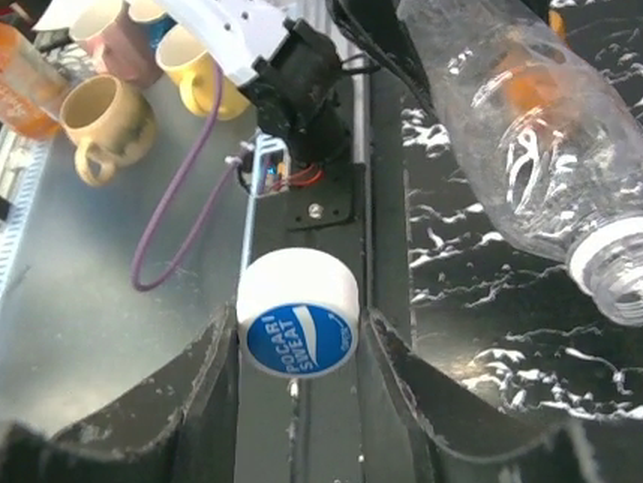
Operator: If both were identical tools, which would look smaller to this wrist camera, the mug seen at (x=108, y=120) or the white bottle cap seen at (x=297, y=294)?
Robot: The mug.
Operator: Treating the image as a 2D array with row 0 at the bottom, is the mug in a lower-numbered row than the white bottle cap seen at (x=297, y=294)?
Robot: No.
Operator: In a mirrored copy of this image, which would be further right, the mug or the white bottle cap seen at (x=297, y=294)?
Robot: The mug.
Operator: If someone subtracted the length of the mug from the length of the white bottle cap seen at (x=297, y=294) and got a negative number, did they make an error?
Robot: No.
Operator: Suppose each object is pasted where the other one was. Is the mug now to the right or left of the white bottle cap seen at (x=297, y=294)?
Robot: Right.
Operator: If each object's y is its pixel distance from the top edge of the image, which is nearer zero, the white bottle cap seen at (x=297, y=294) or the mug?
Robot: The mug.
